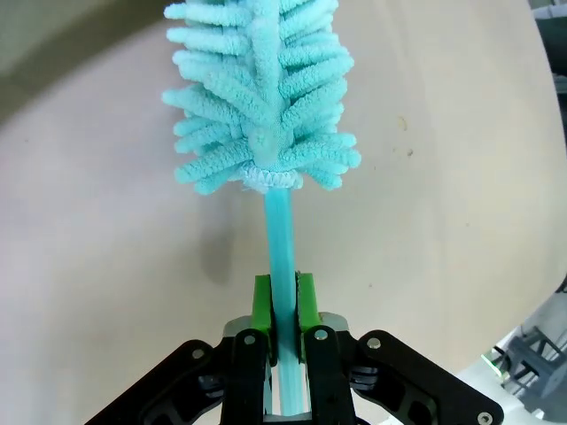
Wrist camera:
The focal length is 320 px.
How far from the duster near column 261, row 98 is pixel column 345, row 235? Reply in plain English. They're about 0.144 metres apart.
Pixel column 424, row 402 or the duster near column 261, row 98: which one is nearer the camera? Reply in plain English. The nearer one is pixel column 424, row 402.
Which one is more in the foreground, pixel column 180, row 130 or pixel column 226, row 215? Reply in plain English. Pixel column 180, row 130, it seems.
